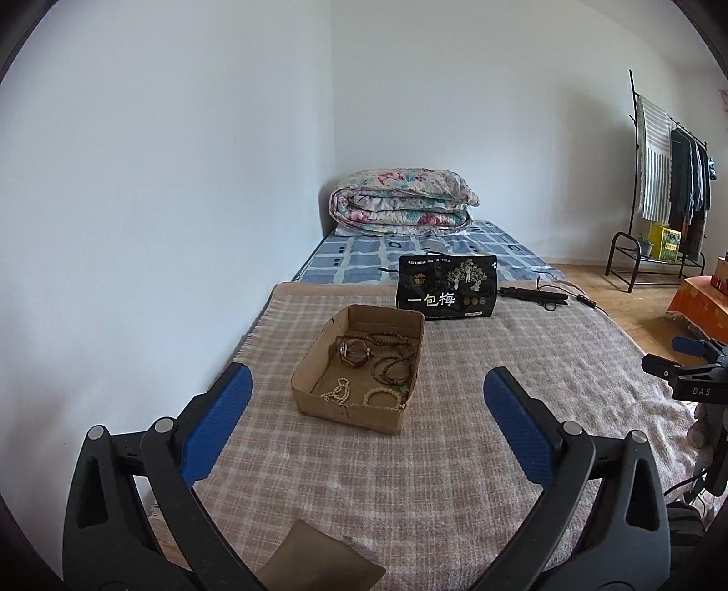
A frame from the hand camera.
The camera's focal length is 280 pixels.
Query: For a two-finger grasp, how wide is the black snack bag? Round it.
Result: 14 cm
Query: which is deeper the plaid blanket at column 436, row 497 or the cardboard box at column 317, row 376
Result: The cardboard box
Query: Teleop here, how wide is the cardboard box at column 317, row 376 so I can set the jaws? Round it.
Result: 19 cm
